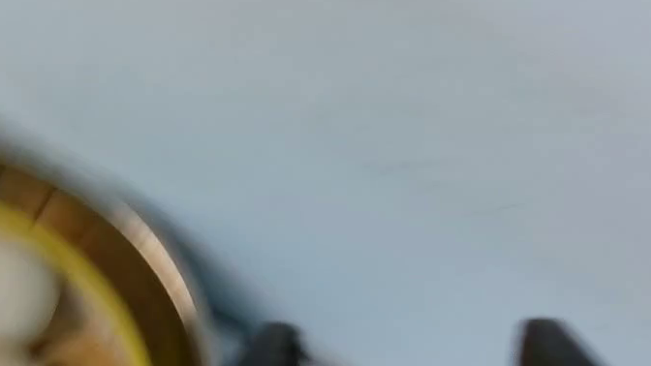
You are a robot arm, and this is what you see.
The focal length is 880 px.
1. what is distance of the spot at column 556, row 347 to the camera
[mm]
around 105 millimeters
2. is the spot at column 493, row 1 behind the spot at column 350, row 349 depth-wise
no
3. Give the depth of the spot at column 192, row 225 relative to the camera. [mm]
around 445 millimeters
4. Please tell me the depth of the spot at column 92, row 149 as seen from the camera. [mm]
around 422 millimeters
5. Along the viewing direction, how far away is the spot at column 215, row 131 (mm)?
around 378 millimeters
6. How far from the camera would you say the spot at column 134, row 106 is (mm)?
around 385 millimeters
